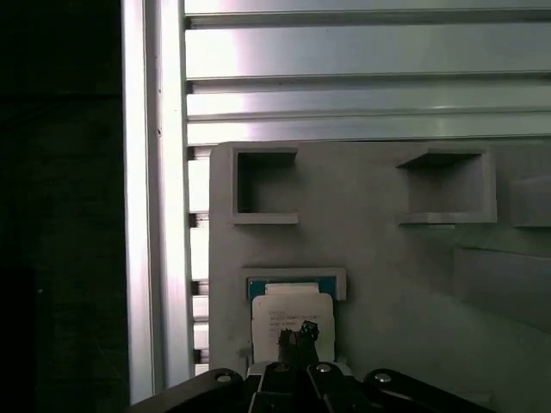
estimated depth of the cpu at pixel (274, 314) ... 17.9cm
distance the grey fixture at pixel (387, 259) to the point at (147, 277) ... 14.0cm
the point at (318, 317) depth ... 18.0cm
the grey fixture at pixel (387, 259) z-depth ... 19.6cm
the point at (399, 382)-to-point at (394, 21) depth gap ... 10.3cm
distance between the cpu at pixel (274, 314) and the point at (399, 382) ... 8.3cm
camera-to-point at (520, 387) distance ... 19.6cm
